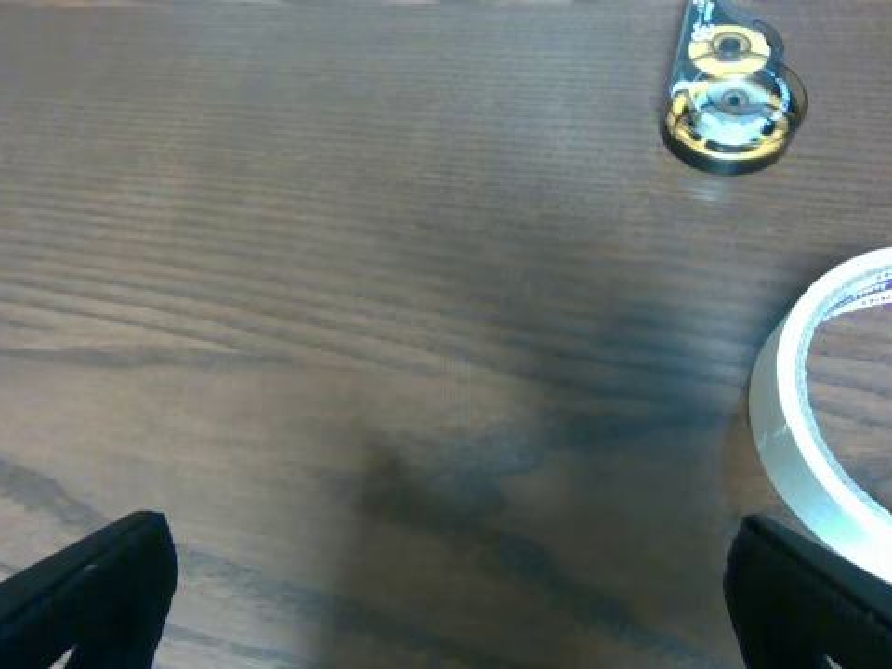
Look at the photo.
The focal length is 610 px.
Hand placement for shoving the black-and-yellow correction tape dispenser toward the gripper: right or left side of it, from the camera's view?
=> right
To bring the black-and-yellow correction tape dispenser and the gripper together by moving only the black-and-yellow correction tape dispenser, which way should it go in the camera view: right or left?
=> left
